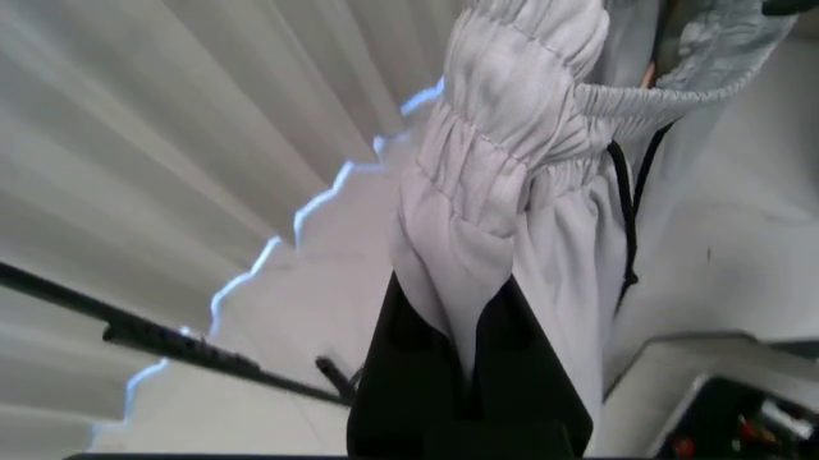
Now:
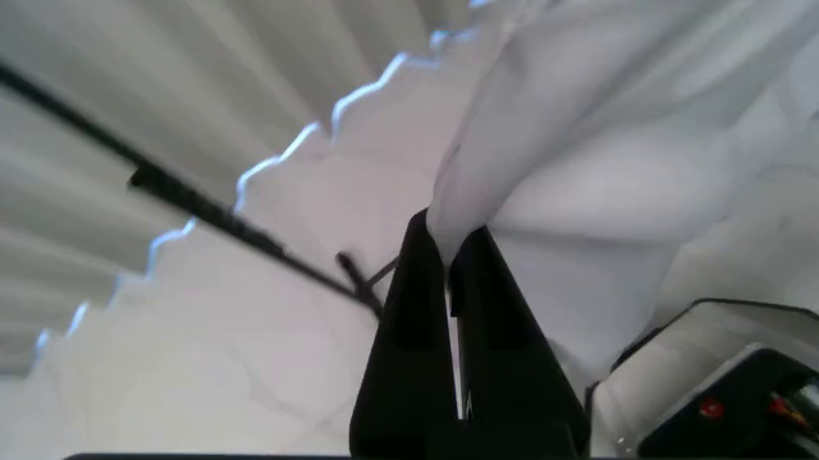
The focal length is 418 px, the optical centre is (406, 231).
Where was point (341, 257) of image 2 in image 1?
[320, 362]
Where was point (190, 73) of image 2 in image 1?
[154, 214]
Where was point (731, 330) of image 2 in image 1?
[681, 365]
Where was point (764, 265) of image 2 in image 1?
[705, 294]
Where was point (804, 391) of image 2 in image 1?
[764, 410]
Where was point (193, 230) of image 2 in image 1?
[168, 365]
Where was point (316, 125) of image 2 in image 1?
[279, 238]
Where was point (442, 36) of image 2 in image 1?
[381, 141]
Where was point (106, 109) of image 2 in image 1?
[75, 261]
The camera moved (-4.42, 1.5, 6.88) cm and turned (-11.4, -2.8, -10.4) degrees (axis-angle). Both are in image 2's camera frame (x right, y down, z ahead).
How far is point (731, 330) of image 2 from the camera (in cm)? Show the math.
Match in image 1: (681, 365)
Lens distortion: small
Without the rotation = (681, 365) rotated by (11.4, 2.8, 10.4) degrees = (674, 328)
Parallax in x = 674 - 731 = -57 px
Pixels from centre = 674 - 406 = 268 px
Depth = (focal length * move right - pixels from centre * move ahead) / parallax = (418 * (-4.42) - 268 * 6.88) / (-57) = (-1847.56 - 1843.84) / (-57) = -3691.4 / (-57) = 64.8 cm
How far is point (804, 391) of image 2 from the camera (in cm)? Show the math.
Match in image 1: (764, 410)
Lens distortion: small
Without the rotation = (764, 410) rotated by (11.4, 2.8, 10.4) degrees = (741, 383)
Parallax in x = 741 - 804 = -63 px
Pixels from centre = 741 - 406 = 335 px
Depth = (focal length * move right - pixels from centre * move ahead) / parallax = (418 * (-4.42) - 335 * 6.88) / (-63) = (-1847.56 - 2304.8) / (-63) = -4152.36 / (-63) = 65.9 cm
